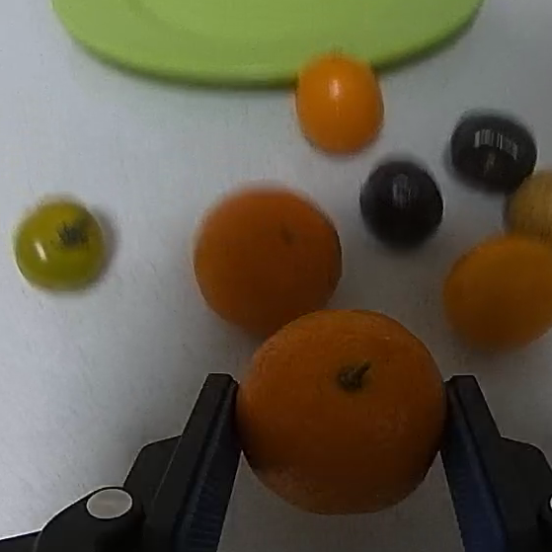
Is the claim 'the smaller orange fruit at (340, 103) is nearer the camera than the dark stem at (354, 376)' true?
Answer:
no
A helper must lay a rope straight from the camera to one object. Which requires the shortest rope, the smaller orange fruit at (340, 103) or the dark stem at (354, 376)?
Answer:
the dark stem
